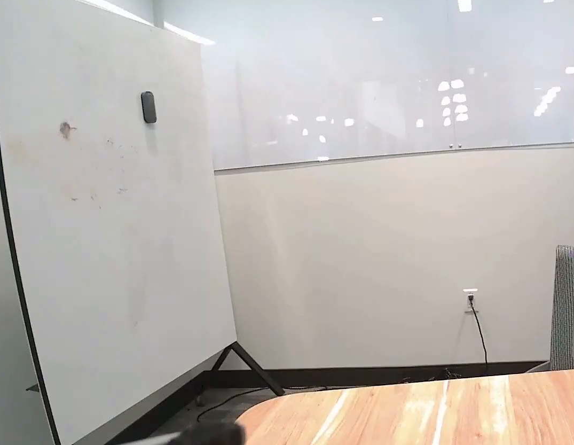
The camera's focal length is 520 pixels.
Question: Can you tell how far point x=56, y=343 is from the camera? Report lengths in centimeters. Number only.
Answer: 176.1

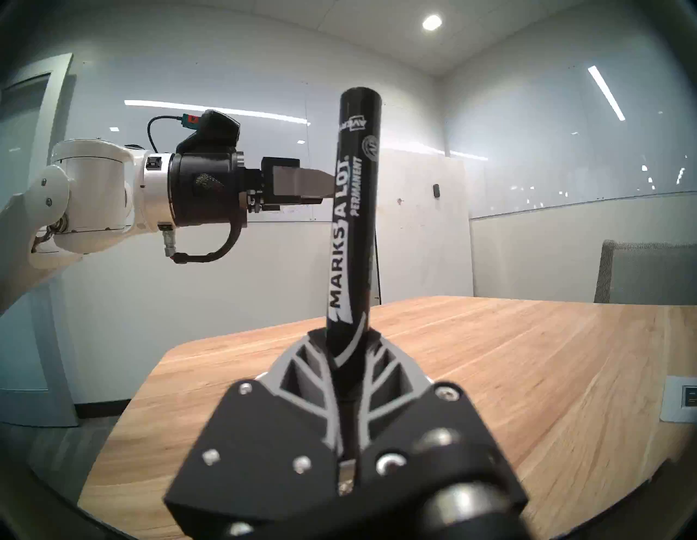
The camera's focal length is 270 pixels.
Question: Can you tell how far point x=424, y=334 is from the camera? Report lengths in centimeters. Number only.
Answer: 56.0

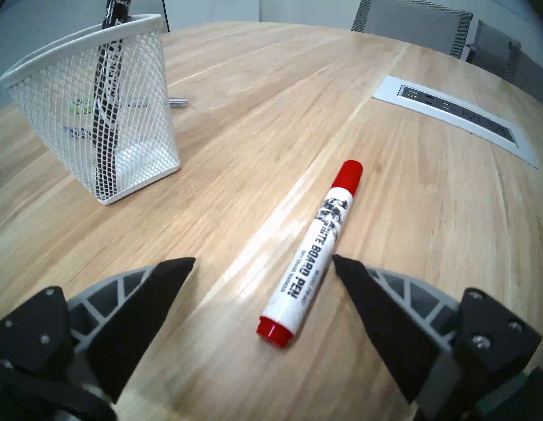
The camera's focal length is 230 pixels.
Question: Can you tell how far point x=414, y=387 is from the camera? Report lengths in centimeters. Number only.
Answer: 5.6

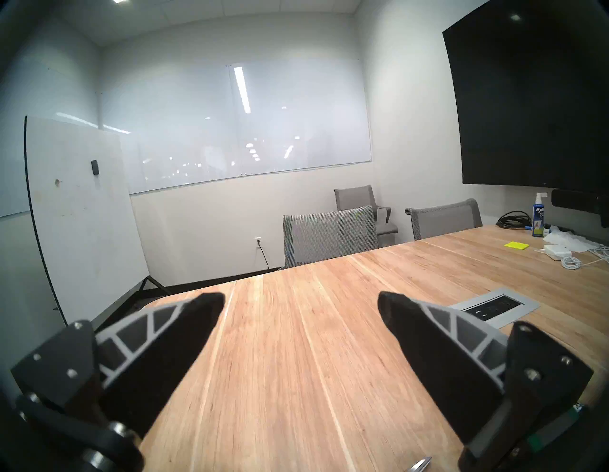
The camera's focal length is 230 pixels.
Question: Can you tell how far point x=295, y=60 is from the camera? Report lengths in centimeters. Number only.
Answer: 231.2

